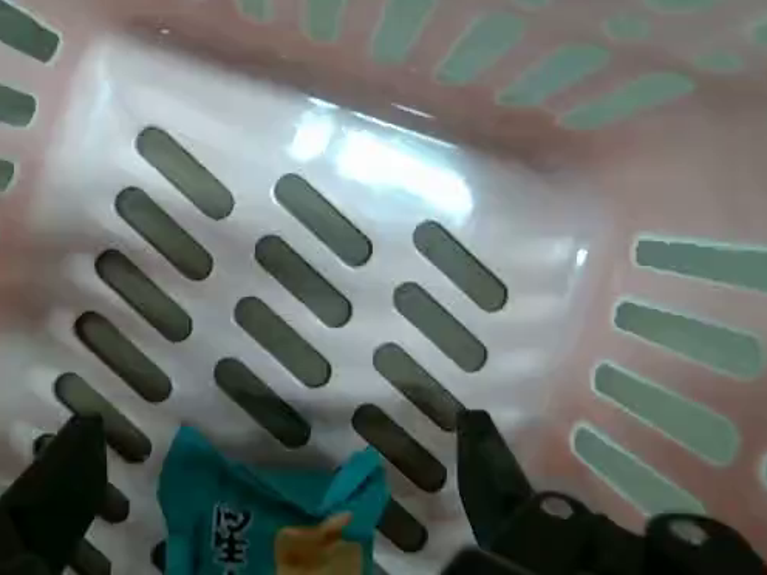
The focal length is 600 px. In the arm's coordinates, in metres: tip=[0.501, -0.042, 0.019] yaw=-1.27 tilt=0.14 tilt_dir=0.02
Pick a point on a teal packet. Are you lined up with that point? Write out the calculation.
Teal packet: at (272, 506)
Going straight down, the gripper lands at: (287, 399)
Error right in the picture ≈ -0.002 m
Error up in the picture ≈ -0.014 m
Picture right, in the arm's axes = (cos(yaw), sin(yaw)) = (cos(-1.27), sin(-1.27)) = (0.296, -0.955)
Picture up, in the arm's axes = (-sin(yaw), cos(yaw)) = (0.955, 0.296)
Move = error right · picture right + error up · picture up = -0.002 · (0.296, -0.955) + (-0.014) · (0.955, 0.296) = (-0.014, -0.002) m
Goal = tip + move = (0.501, -0.042) + (-0.014, -0.002) = (0.487, -0.044) m
Distance to move = √((-0.014)² + (-0.002)²) = 0.014 m
Lined up (within 0.02 m)? 0.014 < 0.02, so yes
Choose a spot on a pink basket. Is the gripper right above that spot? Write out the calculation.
Pink basket: at (333, 150)
Going straight down, the gripper lands at: (287, 399)
Error right in the picture ≈ 0.014 m
Error up in the picture ≈ 0.071 m
Picture right, in the arm's axes = (cos(yaw), sin(yaw)) = (cos(-1.27), sin(-1.27)) = (0.296, -0.955)
Picture up, in the arm's axes = (-sin(yaw), cos(yaw)) = (0.955, 0.296)
Move = error right · picture right + error up · picture up = 0.014 · (0.296, -0.955) + 0.071 · (0.955, 0.296) = (0.072, 0.008) m
Goal = tip + move = (0.501, -0.042) + (0.072, 0.008) = (0.573, -0.034) m
Distance to move = √(0.072² + 0.008²) = 0.072 m
Lined up (within 0.02 m)? 0.072 ≥ 0.02, so no
